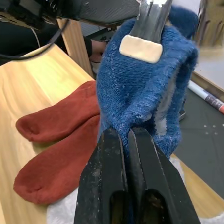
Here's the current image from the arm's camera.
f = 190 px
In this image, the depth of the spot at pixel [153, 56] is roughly 107 mm.
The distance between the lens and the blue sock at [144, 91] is 101 mm.
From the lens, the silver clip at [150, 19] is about 109 mm away.
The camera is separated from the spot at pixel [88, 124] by 334 mm.
